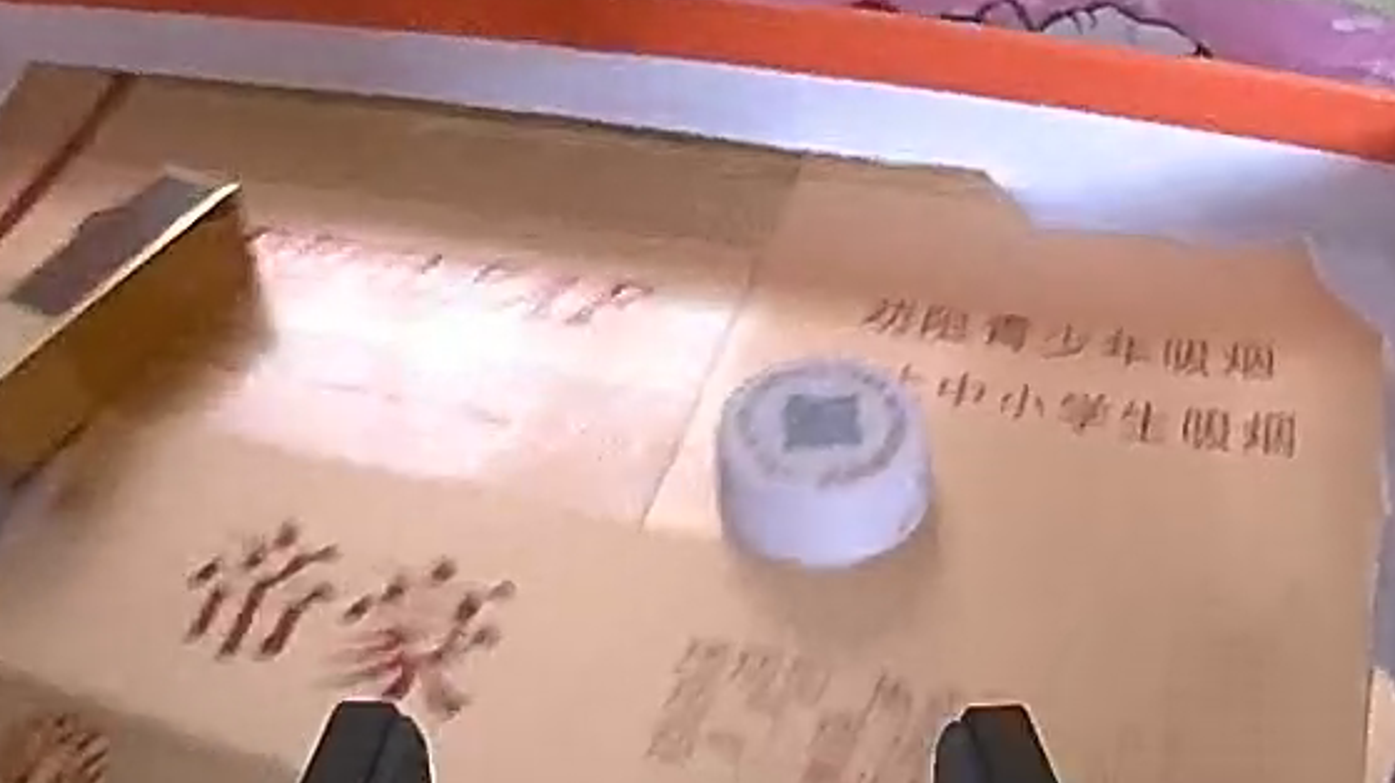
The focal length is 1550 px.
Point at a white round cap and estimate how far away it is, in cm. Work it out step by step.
Location: (824, 445)
Edge pixels: (714, 463), (929, 463)
Apparent size = 929 - 714 = 215 px
Real size: about 2.9 cm
Depth = focal length * real size / apparent size = 1550 * 2.9 / 215 = 20.9 cm
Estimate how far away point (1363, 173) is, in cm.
23.2
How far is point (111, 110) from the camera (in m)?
0.305
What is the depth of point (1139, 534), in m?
0.208
